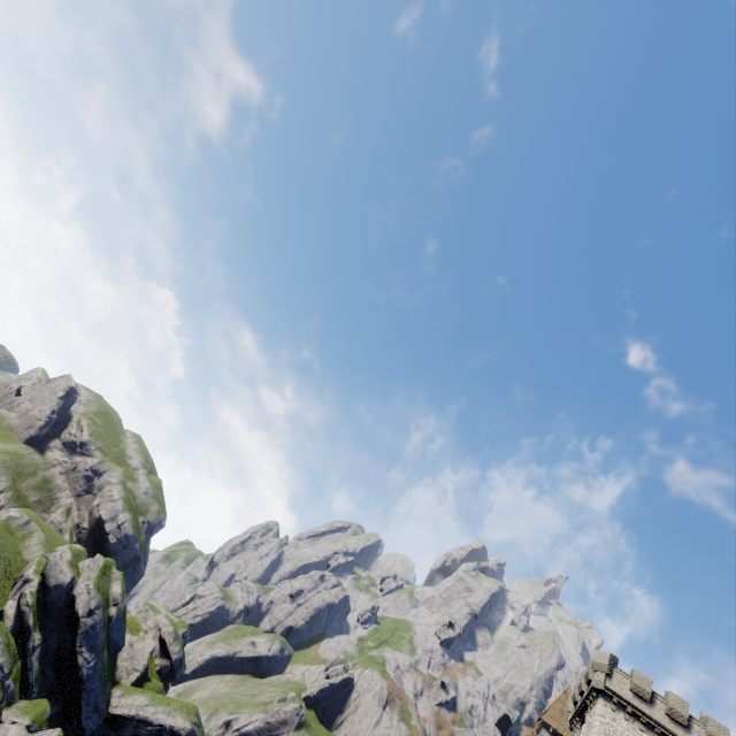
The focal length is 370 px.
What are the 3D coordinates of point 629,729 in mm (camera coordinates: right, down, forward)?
(21384, 29561, 30078)

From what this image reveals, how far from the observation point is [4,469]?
5666 cm

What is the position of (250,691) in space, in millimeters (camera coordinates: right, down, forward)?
(-21681, 59544, 67688)

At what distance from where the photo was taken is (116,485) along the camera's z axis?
67062mm

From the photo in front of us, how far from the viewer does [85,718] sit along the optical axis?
38500mm

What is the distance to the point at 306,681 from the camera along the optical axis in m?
77.2

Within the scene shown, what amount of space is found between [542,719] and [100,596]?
51096 mm

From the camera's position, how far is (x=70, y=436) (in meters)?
67.4

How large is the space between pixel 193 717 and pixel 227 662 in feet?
125

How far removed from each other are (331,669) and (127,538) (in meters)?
49.2

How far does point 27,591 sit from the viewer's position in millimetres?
39969

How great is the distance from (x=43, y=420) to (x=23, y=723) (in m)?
46.2

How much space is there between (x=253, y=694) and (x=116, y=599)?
38.1 metres

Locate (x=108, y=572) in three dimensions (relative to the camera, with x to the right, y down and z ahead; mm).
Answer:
(-31997, 25186, 45406)

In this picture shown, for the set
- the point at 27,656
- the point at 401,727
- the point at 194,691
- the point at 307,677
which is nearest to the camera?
the point at 27,656

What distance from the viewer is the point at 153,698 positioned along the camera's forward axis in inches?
1697

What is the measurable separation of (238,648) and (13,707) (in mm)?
49726

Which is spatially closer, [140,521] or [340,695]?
[140,521]

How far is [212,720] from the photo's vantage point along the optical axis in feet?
184

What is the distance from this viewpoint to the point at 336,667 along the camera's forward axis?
7631cm

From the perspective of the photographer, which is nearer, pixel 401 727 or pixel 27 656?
pixel 27 656

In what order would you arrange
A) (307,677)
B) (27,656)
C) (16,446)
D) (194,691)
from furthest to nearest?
(307,677) → (194,691) → (16,446) → (27,656)

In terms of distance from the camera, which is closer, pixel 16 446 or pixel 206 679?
pixel 16 446
